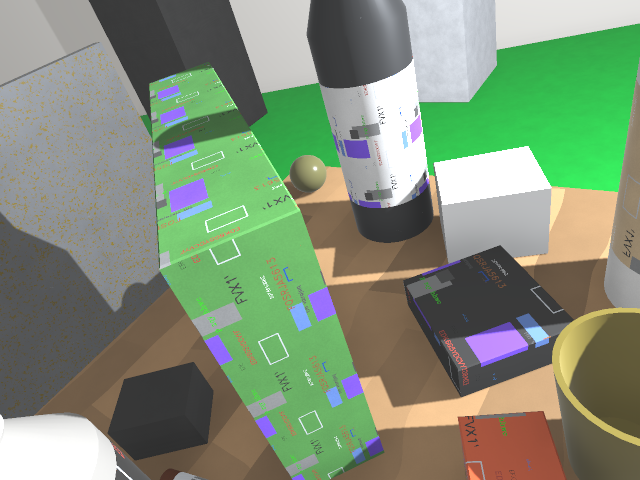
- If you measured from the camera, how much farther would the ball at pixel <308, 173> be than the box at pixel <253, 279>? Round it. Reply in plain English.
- The camera's distance to the ball at pixel <308, 173> is greater than its distance to the box at pixel <253, 279> by 13 inches.
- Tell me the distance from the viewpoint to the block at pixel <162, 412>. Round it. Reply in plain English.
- The estimated depth of the block at pixel <162, 412> from the camera is 11 inches.
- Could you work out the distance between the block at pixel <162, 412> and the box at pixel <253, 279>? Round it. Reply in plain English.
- The distance separating the block at pixel <162, 412> and the box at pixel <253, 279> is roughly 7 inches.
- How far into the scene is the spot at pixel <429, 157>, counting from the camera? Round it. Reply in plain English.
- The spot at pixel <429, 157> appears at a camera distance of 73 inches.
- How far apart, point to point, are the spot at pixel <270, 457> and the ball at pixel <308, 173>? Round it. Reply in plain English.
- Between the spot at pixel <270, 457> and the ball at pixel <308, 173>, the distance is 12 inches.
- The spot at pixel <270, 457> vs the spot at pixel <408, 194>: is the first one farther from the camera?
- No.
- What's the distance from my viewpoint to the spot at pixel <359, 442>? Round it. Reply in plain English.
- The distance between the lens and the spot at pixel <359, 442> is 10 inches.
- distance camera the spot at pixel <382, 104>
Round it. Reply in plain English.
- The distance between the camera and the spot at pixel <382, 104> comes out to 13 inches.
